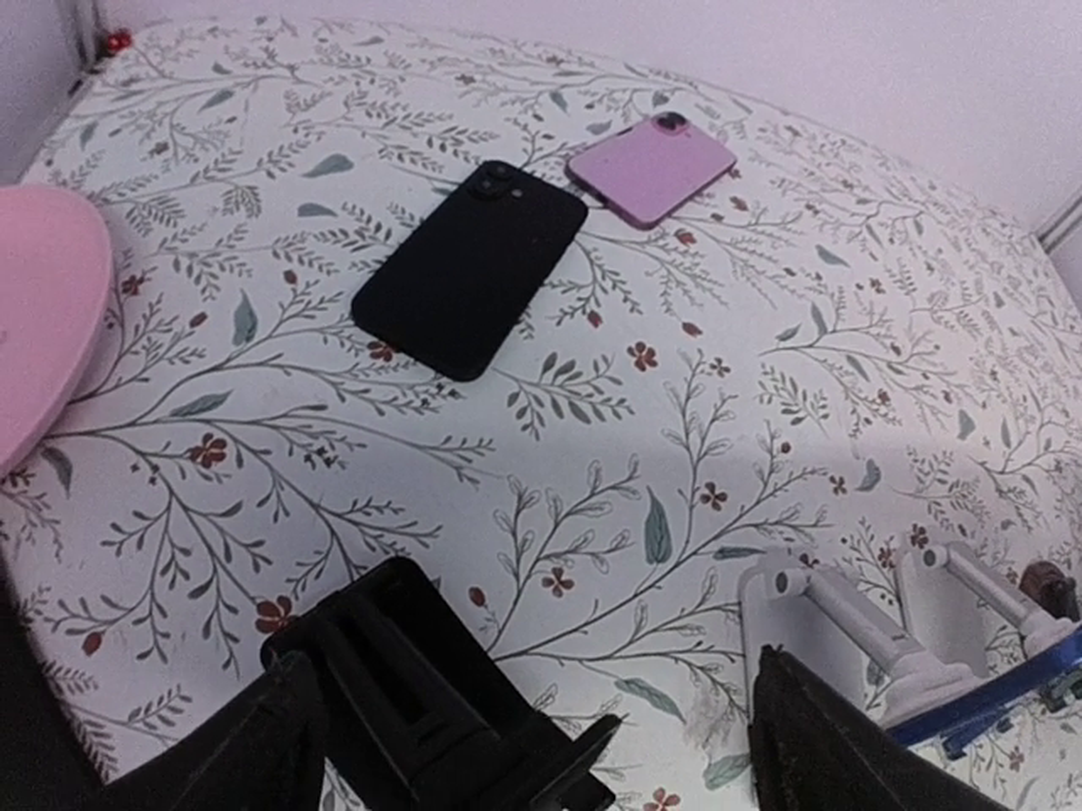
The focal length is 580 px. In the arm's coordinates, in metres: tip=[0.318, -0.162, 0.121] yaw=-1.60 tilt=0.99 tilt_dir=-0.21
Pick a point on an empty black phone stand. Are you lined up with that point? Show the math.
Empty black phone stand: at (425, 678)
Going straight down, the gripper lands at: (455, 693)
Error right in the picture ≈ -0.016 m
Error up in the picture ≈ 0.003 m
Picture right, in the arm's axes = (cos(yaw), sin(yaw)) = (cos(-1.60), sin(-1.60)) = (-0.029, -1.000)
Picture up, in the arm's axes = (-sin(yaw), cos(yaw)) = (1.000, -0.029)
Move = error right × picture right + error up × picture up = -0.016 × (-0.029, -1.000) + 0.003 × (1.000, -0.029) = (0.003, 0.016) m
Goal = tip + move = (0.318, -0.162) + (0.003, 0.016) = (0.321, -0.146) m
Distance to move = √(0.003² + 0.016²) = 0.016 m
Lined up (within 0.02 m)? 0.016 < 0.02, so yes
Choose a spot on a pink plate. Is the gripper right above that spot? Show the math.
Pink plate: at (43, 311)
Going straight down, the gripper lands at: (455, 693)
Error right in the picture ≈ -0.218 m
Error up in the picture ≈ 0.138 m
Picture right, in the arm's axes = (cos(yaw), sin(yaw)) = (cos(-1.60), sin(-1.60)) = (-0.029, -1.000)
Picture up, in the arm's axes = (-sin(yaw), cos(yaw)) = (1.000, -0.029)
Move = error right × picture right + error up × picture up = -0.218 × (-0.029, -1.000) + 0.138 × (1.000, -0.029) = (0.144, 0.214) m
Goal = tip + move = (0.318, -0.162) + (0.144, 0.214) = (0.462, 0.052) m
Distance to move = √(0.144² + 0.214²) = 0.258 m
Lined up (within 0.02 m)? 0.258 ≥ 0.02, so no
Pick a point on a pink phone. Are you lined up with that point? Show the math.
Pink phone: at (651, 166)
Going straight down, the gripper lands at: (455, 693)
Error right in the picture ≈ 0.109 m
Error up in the picture ≈ 0.315 m
Picture right, in the arm's axes = (cos(yaw), sin(yaw)) = (cos(-1.60), sin(-1.60)) = (-0.029, -1.000)
Picture up, in the arm's axes = (-sin(yaw), cos(yaw)) = (1.000, -0.029)
Move = error right × picture right + error up × picture up = 0.109 × (-0.029, -1.000) + 0.315 × (1.000, -0.029) = (0.312, -0.118) m
Goal = tip + move = (0.318, -0.162) + (0.312, -0.118) = (0.630, -0.280) m
Distance to move = √(0.312² + (-0.118)²) = 0.334 m
Lined up (within 0.02 m)? 0.334 ≥ 0.02, so no
